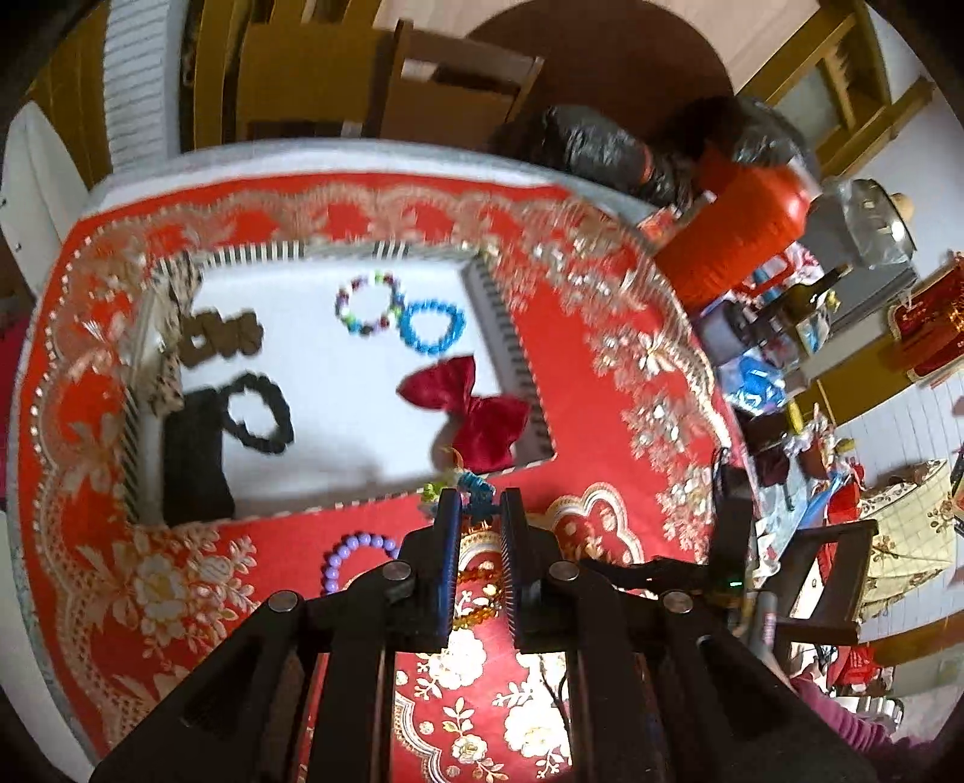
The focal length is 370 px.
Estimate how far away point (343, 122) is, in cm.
67.5
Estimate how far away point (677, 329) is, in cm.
49.4
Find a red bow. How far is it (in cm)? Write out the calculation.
Location: (470, 410)
Edge pixels: (434, 365), (512, 453)
Size in the image = sqrt((512 - 434)^2 + (453 - 365)^2) = 118 px
Actual size ≈ 9.8 cm
Depth = focal length * actual size / size in the image = 370 * 9.8 / 118 = 30.7 cm
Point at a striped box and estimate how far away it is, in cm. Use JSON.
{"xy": [513, 338], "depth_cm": 33.7}
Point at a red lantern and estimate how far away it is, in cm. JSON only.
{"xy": [735, 235], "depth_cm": 38.7}
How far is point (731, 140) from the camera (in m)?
0.705
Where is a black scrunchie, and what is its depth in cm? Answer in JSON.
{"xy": [259, 413], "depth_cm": 24.6}
